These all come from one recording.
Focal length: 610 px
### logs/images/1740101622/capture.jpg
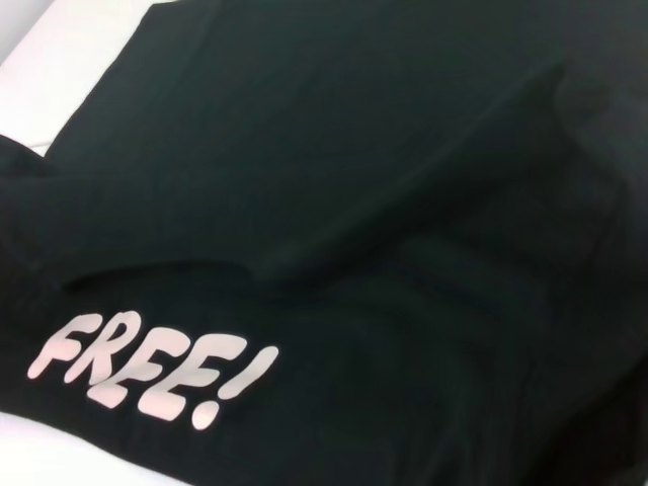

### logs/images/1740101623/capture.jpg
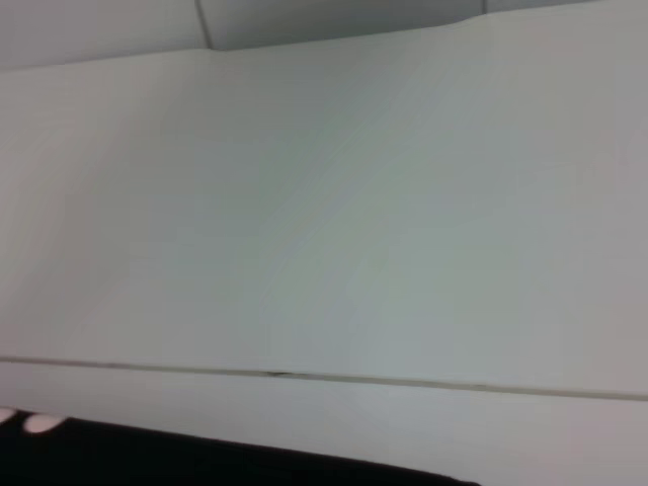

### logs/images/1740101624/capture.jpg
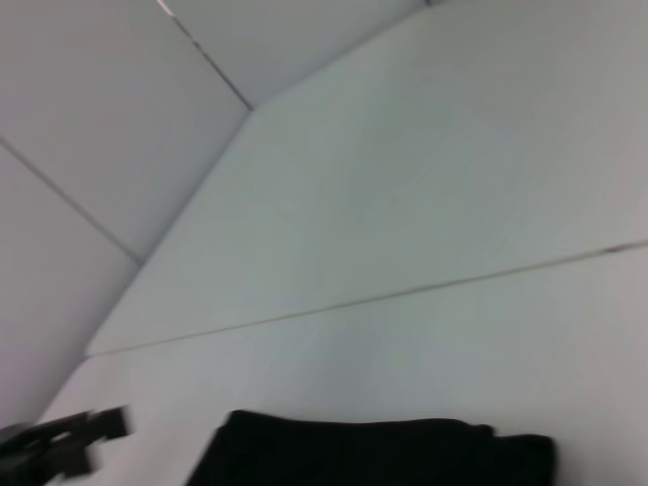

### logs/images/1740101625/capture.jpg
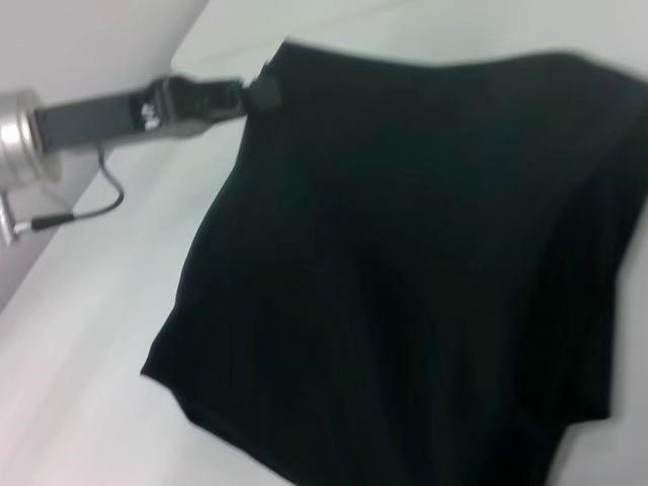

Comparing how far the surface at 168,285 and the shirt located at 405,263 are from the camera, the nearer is the shirt located at 405,263.
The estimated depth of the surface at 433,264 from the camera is 30.7 cm.
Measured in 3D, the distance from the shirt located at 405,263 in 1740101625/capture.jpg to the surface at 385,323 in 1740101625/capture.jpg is 3.4 cm.
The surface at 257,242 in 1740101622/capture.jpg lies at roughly 34.9 cm from the camera.
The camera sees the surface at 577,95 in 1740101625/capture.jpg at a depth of 31.1 cm.
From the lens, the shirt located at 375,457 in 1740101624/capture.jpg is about 36.7 cm away.
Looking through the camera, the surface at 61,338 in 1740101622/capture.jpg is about 37.7 cm away.
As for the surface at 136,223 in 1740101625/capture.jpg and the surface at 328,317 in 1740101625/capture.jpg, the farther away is the surface at 136,223 in 1740101625/capture.jpg.
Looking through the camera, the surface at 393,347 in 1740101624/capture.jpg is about 43.2 cm away.
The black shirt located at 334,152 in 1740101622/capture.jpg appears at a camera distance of 37.1 cm.
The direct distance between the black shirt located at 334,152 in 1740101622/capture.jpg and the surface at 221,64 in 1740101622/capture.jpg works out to 18.9 cm.
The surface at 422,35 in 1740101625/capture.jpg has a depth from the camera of 44.2 cm.
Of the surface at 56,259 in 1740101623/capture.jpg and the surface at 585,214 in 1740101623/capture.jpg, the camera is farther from the surface at 56,259 in 1740101623/capture.jpg.
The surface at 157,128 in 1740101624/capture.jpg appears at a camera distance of 99.1 cm.
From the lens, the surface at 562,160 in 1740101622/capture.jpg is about 30.1 cm away.
